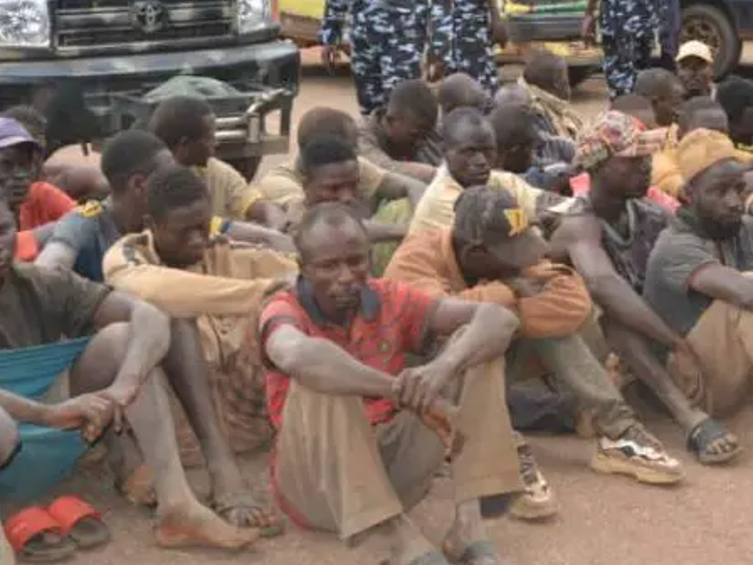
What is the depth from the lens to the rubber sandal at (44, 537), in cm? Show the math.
Edge pixels: (6, 536), (70, 536)
Physical size across the view ≈ 17.3 cm
Size in the image = 70 − 6 = 64 px
Focal length ≈ 1780 px
Depth = focal length × physical size ÷ size in the image = 1780 × 17.3 ÷ 64 = 481.2 cm
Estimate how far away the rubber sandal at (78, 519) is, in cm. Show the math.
Edge pixels: (61, 495), (98, 547)
Physical size across the view ≈ 17.4 cm
Size in the image = √((98 − 61)² + (547 − 495)²) = 64 px
Depth = focal length × physical size ÷ size in the image = 1780 × 17.4 ÷ 64 = 483.9 cm
